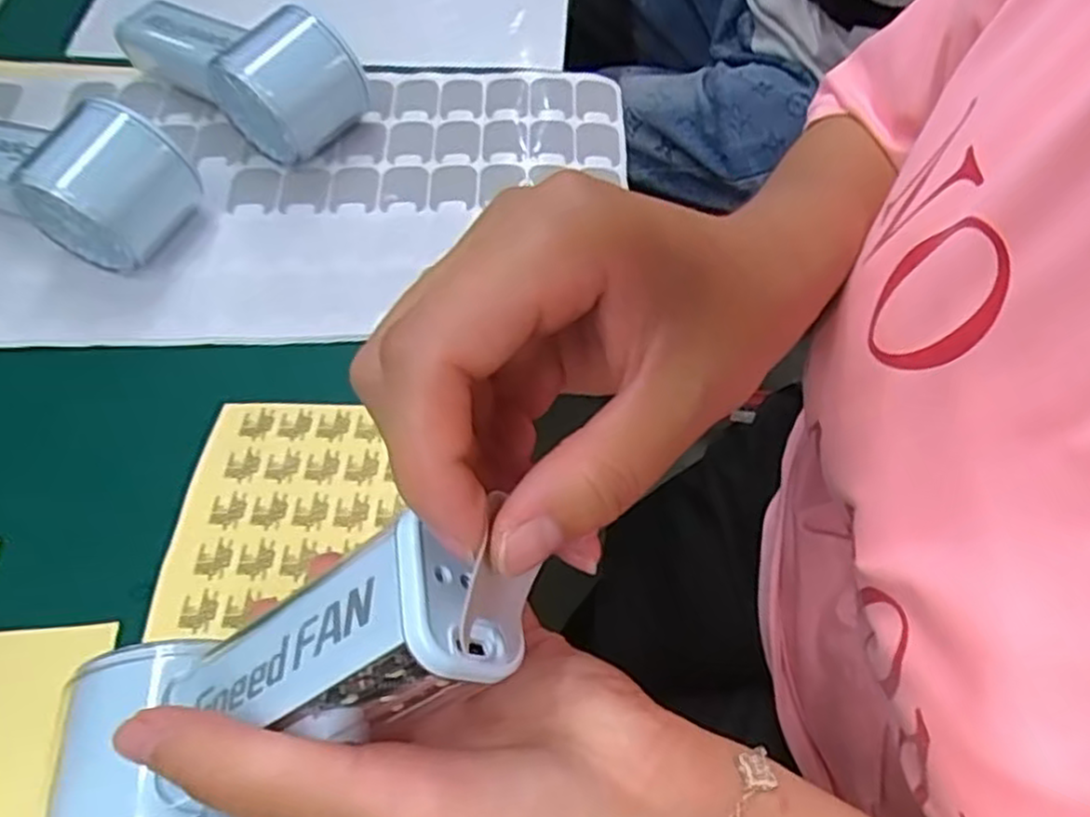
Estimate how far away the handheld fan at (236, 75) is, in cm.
40.4
